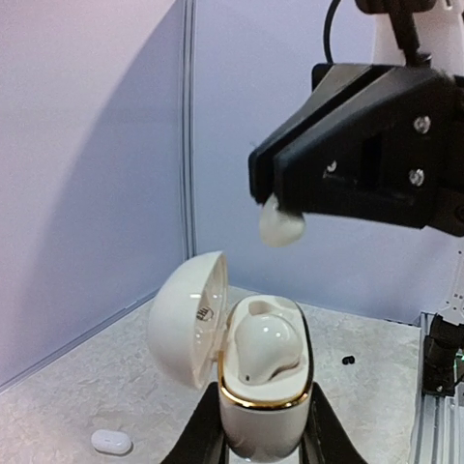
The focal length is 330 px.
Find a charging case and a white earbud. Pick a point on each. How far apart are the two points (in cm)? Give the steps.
Charging case: at (190, 331), depth ≈ 7.0 cm
White earbud: at (280, 227), depth ≈ 9.3 cm
Difference in the image plane ≈ 3.1 cm
Depth difference = 9.3 − 7.0 = 2.3 cm
Straight-line distance = √(difference in the image plane² + depth difference²) = √(3.1² + 2.3²) = 3.9 cm
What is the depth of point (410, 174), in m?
0.12
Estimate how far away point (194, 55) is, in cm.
88.5
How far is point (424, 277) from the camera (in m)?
0.78
